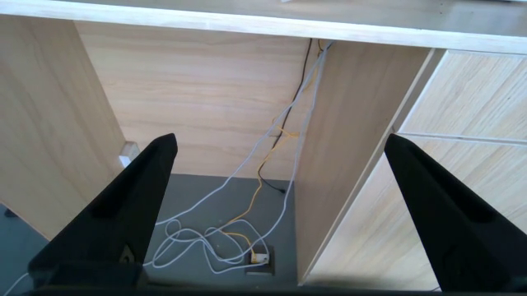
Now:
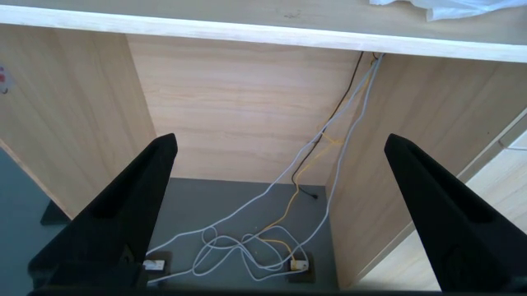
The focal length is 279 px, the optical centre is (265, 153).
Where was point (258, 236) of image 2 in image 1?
[221, 229]
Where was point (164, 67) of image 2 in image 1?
[117, 60]
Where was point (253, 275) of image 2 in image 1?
[212, 268]
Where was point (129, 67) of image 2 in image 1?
[81, 58]
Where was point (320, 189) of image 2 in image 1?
[285, 184]
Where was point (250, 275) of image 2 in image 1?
[210, 268]
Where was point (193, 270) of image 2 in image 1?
[152, 263]
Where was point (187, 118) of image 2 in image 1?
[147, 111]
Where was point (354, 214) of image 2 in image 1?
[308, 207]
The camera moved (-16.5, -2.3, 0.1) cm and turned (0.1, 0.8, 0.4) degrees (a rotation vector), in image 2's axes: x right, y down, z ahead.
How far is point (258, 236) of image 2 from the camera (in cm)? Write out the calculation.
Same point in image 1: (221, 229)
Lens distortion: small
Corrected for the turn = (221, 229) rotated by (-0.1, -0.8, -0.4) degrees = (218, 230)
Shift in x = 218 − 258 = -40 px
Pixels from centre = 218 − 265 = -47 px
Depth = (focal length × move right − pixels from centre × move ahead) ÷ shift = (279 × (-16.5) − (-47) × 0.1) ÷ (-40) = (-4603.5 − (-4.7)) ÷ (-40) = -4598.8 ÷ (-40) = 115.0 cm
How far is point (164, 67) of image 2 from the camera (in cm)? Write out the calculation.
Same point in image 1: (117, 60)
Lens distortion: small
Corrected for the turn = (117, 60) rotated by (-0.1, -0.8, -0.4) degrees = (111, 61)
Shift in x = 111 − 164 = -53 px
Pixels from centre = 111 − 265 = -154 px
Depth = (focal length × move right − pixels from centre × move ahead) ÷ shift = (279 × (-16.5) − (-154) × 0.1) ÷ (-53) = (-4603.5 − (-15.4)) ÷ (-53) = -4588.1 ÷ (-53) = 86.6 cm
